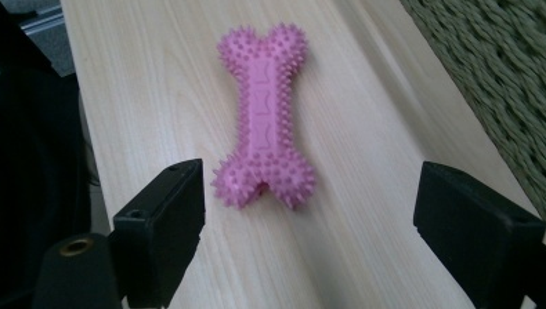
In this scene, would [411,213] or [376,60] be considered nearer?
[411,213]

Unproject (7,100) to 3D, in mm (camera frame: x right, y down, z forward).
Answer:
(-265, -55, 304)

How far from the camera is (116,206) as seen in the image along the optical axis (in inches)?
7.64

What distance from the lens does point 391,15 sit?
8.46 inches

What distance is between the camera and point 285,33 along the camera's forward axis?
0.19 m

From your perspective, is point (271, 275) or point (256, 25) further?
point (256, 25)

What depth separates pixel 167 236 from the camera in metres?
0.07

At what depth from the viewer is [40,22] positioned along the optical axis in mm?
1065

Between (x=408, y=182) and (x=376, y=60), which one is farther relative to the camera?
(x=376, y=60)

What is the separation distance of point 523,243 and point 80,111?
0.35 m

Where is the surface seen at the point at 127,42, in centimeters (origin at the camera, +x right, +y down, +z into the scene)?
(-11.1, -8.6, 23.1)

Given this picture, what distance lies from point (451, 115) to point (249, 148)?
0.430 feet

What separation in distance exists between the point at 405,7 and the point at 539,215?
0.522 feet

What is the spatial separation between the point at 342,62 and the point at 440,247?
0.15 m

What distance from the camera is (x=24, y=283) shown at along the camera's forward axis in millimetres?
244

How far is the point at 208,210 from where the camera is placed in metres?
0.19

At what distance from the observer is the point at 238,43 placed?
18.8 centimetres

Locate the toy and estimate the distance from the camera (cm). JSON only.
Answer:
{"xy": [264, 142], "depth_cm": 16.7}
